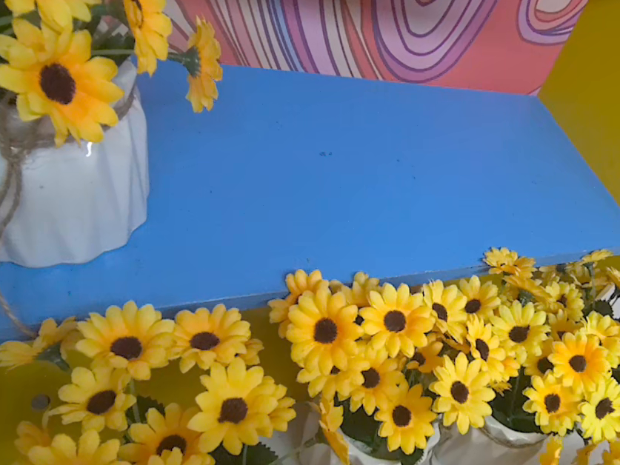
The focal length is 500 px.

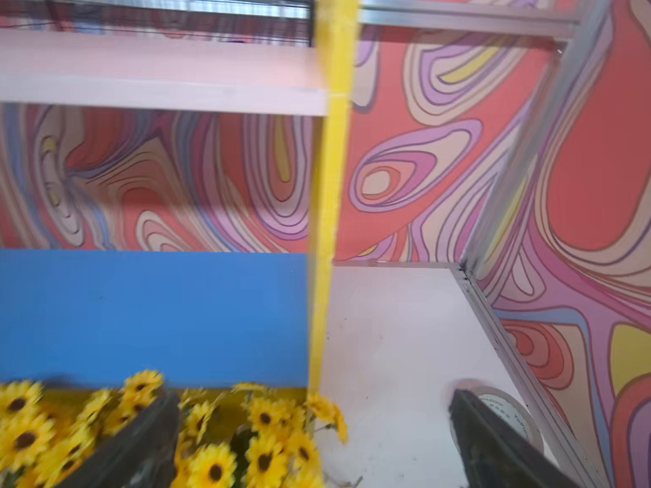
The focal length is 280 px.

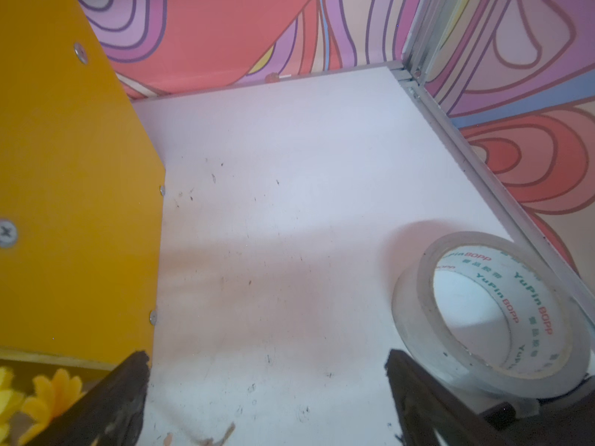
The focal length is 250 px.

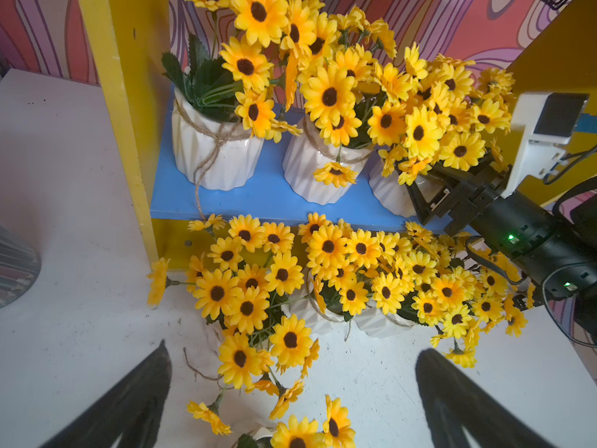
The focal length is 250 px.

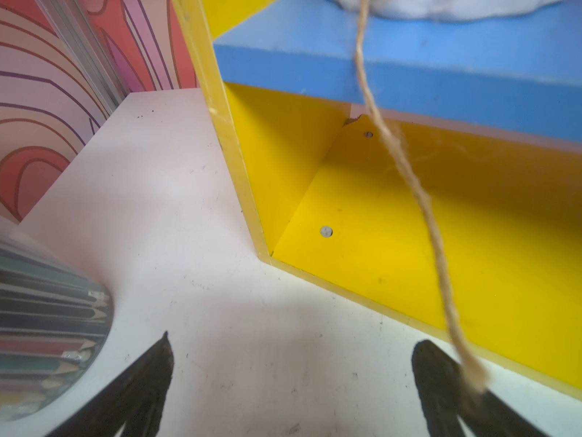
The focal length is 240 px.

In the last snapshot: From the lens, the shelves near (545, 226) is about 17.6 centimeters away.
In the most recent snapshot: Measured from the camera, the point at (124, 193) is 25.5 centimeters away.
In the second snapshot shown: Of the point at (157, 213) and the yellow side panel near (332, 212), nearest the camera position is the yellow side panel near (332, 212).
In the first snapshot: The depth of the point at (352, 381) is 25.7 centimeters.
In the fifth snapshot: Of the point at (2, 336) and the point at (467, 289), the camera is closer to the point at (2, 336).
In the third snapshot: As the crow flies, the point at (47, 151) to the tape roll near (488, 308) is 32.0 centimeters.
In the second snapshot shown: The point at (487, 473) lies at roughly 7.8 centimeters from the camera.
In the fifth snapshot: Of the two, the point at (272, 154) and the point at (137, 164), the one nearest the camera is the point at (272, 154).
